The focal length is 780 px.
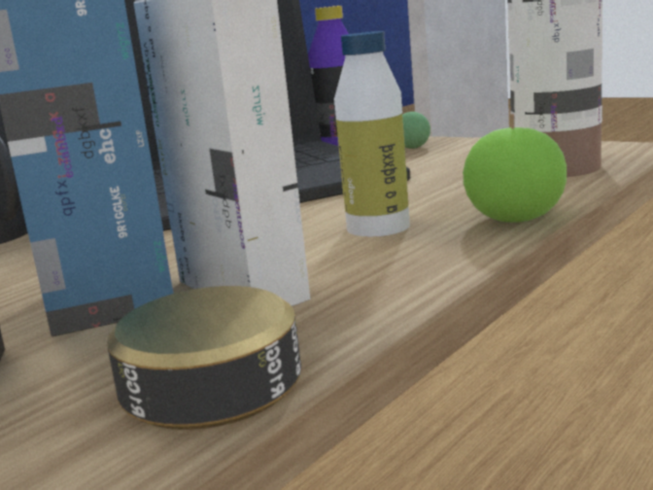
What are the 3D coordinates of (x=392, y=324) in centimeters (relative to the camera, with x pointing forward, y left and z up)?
(41.0, -3.4, -4.1)

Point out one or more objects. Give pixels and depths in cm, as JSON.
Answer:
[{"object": "can", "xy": [205, 357], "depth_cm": 31.4}, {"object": "ball", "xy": [415, 129], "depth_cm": 83.2}, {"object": "bottle", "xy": [371, 139], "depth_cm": 53.9}]

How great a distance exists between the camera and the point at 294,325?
34.9cm

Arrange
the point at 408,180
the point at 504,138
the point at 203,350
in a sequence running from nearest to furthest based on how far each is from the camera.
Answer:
the point at 203,350 → the point at 504,138 → the point at 408,180

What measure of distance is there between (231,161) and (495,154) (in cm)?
20.5

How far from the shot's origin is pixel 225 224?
16.98 inches

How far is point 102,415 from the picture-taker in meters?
0.344

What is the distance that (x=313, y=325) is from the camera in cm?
41.8

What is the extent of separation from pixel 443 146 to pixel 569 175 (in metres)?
0.206

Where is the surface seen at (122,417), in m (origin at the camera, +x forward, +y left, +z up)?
(0.341, 0.090, -0.076)

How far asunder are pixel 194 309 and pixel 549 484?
106.9 cm

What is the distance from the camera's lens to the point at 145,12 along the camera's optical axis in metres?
0.444

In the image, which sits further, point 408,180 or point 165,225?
point 408,180

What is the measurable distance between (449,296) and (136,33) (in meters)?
0.518

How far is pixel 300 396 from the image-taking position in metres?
0.344

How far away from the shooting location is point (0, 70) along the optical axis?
394 millimetres

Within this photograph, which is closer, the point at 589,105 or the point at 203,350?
the point at 203,350

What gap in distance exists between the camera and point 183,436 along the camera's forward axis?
321 mm
